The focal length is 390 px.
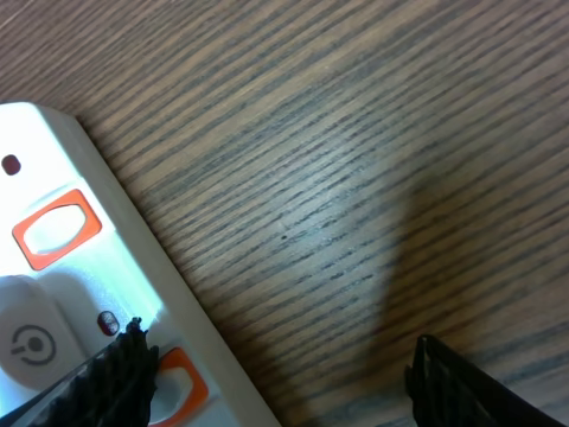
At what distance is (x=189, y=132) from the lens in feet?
0.399

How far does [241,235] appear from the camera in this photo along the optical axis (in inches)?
4.61

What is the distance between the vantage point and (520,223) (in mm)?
98

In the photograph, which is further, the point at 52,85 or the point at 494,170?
the point at 52,85

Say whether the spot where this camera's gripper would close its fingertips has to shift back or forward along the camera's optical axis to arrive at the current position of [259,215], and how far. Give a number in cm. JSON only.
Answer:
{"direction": "forward", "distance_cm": 2.1}

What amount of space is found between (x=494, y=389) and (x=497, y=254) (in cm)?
4.4

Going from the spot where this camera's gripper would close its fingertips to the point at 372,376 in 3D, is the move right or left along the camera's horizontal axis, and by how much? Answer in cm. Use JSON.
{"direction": "right", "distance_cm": 2.3}

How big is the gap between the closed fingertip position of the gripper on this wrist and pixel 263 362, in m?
0.024

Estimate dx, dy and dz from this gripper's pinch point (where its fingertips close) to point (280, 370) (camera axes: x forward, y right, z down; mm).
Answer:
(19, -3, 12)

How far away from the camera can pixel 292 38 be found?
0.113m

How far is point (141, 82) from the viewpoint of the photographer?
126 mm

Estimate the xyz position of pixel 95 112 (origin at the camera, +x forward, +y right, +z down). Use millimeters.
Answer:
(130, -64, -34)

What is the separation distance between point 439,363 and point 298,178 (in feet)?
0.197

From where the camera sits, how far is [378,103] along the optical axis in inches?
4.20

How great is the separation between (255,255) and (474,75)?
79 mm

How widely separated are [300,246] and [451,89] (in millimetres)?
60

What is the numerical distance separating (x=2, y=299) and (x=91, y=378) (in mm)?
35

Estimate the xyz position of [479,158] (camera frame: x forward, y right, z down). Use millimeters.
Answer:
(100, 51, -15)

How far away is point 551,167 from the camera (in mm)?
96

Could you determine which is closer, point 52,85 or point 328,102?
point 328,102

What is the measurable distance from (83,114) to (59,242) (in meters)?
0.049

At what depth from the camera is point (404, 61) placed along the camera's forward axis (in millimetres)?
105

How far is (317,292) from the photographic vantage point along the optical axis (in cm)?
11.1

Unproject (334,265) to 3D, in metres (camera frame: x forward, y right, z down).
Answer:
(0.110, 0.014, 0.015)
